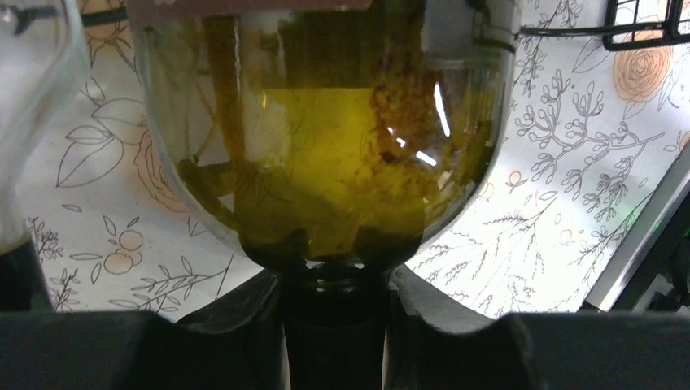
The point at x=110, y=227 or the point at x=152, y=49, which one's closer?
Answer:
the point at x=152, y=49
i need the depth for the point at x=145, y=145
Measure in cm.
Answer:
12.3 centimeters
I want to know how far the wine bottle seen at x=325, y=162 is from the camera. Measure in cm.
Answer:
7.2 centimeters
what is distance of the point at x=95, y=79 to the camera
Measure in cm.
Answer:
11.3 centimeters
